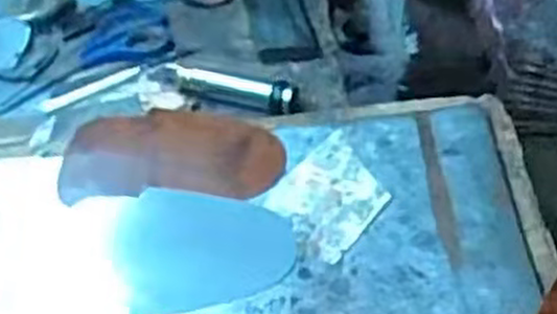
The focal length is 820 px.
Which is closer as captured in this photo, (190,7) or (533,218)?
(533,218)

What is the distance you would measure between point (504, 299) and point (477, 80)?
1856 millimetres

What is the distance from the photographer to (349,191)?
22.79 inches

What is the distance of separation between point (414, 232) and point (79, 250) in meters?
0.227

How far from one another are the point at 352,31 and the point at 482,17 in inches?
42.33

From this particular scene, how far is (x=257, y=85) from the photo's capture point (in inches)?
26.52

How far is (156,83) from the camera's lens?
0.710m

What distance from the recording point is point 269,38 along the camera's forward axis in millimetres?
742

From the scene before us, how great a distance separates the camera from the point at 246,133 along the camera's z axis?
2.032ft

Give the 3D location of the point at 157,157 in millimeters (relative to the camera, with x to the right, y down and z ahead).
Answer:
(-91, 0, 622)

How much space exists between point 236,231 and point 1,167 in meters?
0.194

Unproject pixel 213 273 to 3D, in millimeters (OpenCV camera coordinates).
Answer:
(-42, 76, 539)

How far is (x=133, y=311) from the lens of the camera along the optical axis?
0.521 meters

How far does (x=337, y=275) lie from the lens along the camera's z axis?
536 millimetres

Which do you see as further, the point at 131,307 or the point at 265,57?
the point at 265,57

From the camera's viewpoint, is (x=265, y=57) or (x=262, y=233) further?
(x=265, y=57)

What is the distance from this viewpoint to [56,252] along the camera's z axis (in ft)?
1.848

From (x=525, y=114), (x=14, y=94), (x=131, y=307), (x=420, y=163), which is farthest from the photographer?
(x=525, y=114)

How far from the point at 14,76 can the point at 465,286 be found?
0.436m

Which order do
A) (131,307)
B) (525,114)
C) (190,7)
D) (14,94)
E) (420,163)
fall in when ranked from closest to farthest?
(131,307), (420,163), (14,94), (190,7), (525,114)

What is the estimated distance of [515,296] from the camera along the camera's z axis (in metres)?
0.513

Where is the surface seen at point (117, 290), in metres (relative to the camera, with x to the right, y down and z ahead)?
(-0.104, 0.086, 0.532)

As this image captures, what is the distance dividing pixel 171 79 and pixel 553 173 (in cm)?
129.9
